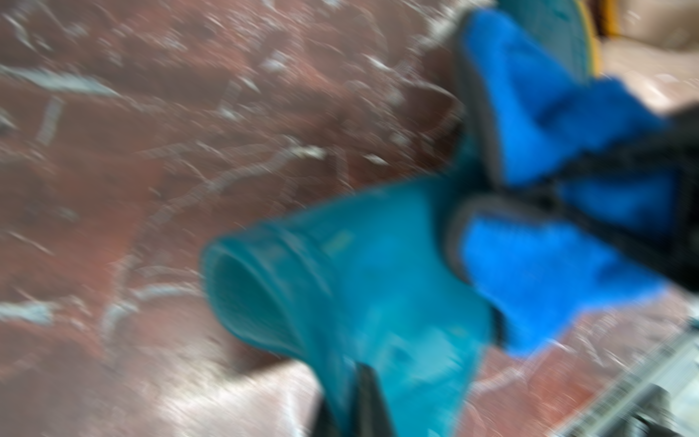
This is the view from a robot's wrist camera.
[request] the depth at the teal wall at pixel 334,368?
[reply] Close to 82 mm.
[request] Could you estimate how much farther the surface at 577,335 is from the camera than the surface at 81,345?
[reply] Around 224 mm, I think.
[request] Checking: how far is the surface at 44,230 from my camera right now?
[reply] Depth: 148 mm.
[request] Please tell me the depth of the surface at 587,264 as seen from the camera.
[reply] Looks like 147 mm.
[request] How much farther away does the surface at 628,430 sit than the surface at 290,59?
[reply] Estimated 232 mm.
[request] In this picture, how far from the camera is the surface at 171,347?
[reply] About 177 mm.
